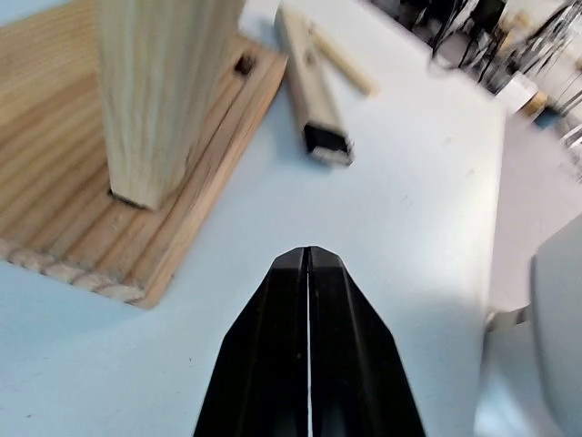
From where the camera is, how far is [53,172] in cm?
12.4

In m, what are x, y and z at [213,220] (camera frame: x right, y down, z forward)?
(-0.049, -0.009, 0.153)

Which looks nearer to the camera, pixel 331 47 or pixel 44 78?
pixel 44 78

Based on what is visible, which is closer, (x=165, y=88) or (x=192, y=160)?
(x=165, y=88)

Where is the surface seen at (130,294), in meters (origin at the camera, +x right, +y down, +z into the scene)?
(-0.072, 0.024, 0.116)

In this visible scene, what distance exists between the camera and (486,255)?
0.23 m

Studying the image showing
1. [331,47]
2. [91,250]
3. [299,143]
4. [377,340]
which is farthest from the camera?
[331,47]

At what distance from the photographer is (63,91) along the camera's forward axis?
145mm

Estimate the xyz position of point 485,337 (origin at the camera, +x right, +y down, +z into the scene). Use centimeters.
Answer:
(12.8, 7.0, 19.2)

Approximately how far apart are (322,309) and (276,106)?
0.21 metres

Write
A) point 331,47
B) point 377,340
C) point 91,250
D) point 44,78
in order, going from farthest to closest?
point 331,47, point 44,78, point 91,250, point 377,340

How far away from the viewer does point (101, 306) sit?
11.3cm

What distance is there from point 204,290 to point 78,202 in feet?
0.22

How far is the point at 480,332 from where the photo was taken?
188 millimetres

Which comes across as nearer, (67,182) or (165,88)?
(165,88)

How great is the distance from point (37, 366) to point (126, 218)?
2.51 inches

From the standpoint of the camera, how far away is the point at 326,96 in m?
0.25

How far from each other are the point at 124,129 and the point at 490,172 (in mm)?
362

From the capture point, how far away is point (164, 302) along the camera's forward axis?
0.12 m

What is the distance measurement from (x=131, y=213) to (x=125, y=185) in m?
0.01

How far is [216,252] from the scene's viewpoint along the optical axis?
0.14 m

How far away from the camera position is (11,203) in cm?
11.2

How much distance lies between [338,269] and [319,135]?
0.531ft
